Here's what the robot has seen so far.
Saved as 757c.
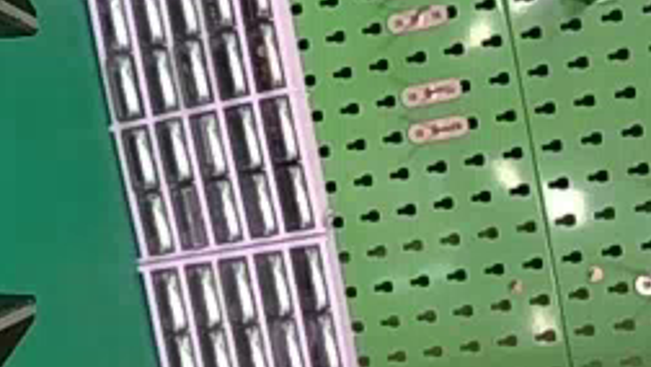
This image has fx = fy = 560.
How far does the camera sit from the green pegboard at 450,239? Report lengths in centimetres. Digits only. 78.3
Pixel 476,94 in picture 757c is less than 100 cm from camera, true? Yes
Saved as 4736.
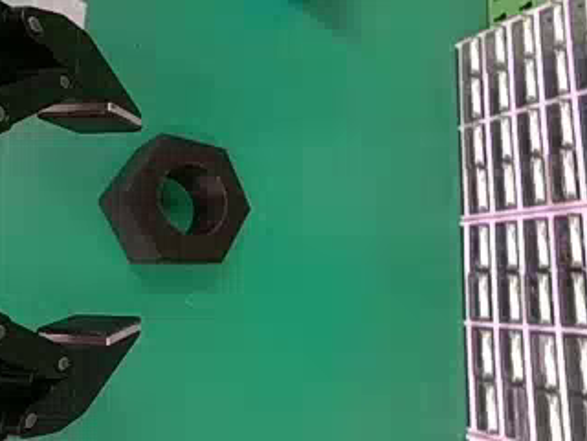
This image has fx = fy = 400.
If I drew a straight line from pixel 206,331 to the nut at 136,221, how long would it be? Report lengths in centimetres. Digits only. 12.3
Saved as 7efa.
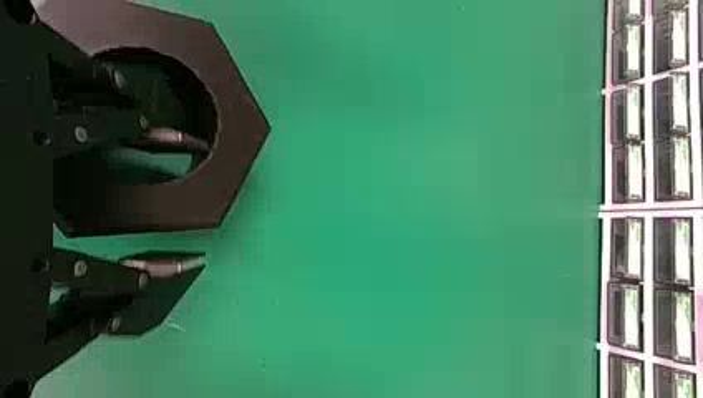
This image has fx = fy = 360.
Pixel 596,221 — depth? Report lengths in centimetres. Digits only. 45.2
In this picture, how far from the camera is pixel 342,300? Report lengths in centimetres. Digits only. 23.7
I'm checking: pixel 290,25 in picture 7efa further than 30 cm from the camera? No
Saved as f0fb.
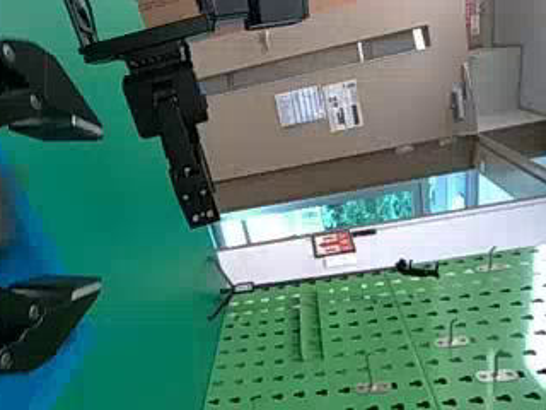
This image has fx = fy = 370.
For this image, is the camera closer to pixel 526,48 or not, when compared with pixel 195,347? No
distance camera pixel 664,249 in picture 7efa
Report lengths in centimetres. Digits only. 39.6
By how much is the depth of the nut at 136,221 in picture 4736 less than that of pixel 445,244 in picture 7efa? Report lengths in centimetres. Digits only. 4.3
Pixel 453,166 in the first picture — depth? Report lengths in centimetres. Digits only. 76.8
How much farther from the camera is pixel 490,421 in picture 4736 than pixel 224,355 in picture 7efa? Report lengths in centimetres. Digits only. 37.3
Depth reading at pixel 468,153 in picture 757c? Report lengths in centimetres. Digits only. 76.5
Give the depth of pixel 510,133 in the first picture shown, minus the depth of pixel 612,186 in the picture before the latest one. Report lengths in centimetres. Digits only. 30.7
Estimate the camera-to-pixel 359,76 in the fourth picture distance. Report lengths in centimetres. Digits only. 232.1
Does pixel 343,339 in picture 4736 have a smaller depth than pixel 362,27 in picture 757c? Yes
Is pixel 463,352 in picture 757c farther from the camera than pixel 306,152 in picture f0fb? No
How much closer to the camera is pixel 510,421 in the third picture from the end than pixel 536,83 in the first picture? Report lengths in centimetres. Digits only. 20.4
